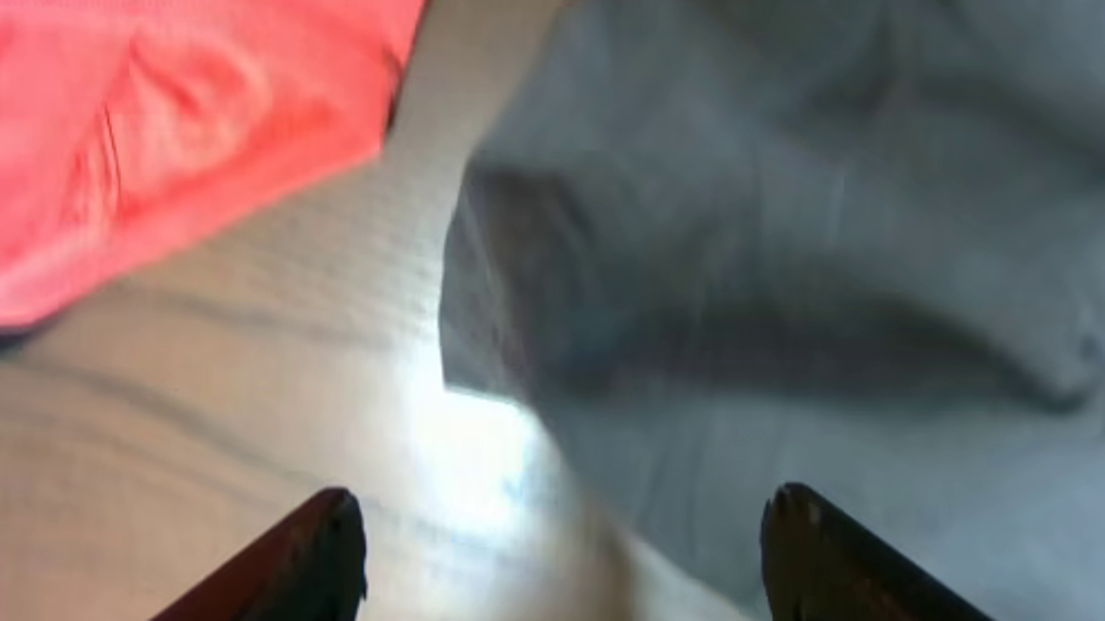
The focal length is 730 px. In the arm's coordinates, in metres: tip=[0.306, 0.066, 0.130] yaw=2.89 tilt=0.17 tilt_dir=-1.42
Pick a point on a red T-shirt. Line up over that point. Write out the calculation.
Red T-shirt: at (128, 30)
Going straight down, the gripper lands at: (591, 240)
Gap right in the image: about -0.120 m
Gap up in the image: about 0.062 m
Image right, in the arm's axes = (cos(yaw), sin(yaw)) = (cos(2.89), sin(2.89)) = (-0.969, 0.249)
Image up, in the arm's axes = (-sin(yaw), cos(yaw)) = (-0.249, -0.969)
Move = gap right * image right + gap up * image up = -0.120 * (-0.969, 0.249) + 0.062 * (-0.249, -0.969) = (0.101, -0.090) m
Target = tip + move = (0.306, 0.066) + (0.101, -0.090) = (0.407, -0.024) m
Length of the move = sqrt(0.101^2 + (-0.090)^2) = 0.135 m
Lined up already (within 0.02 m)? 0.135 >= 0.02, so no
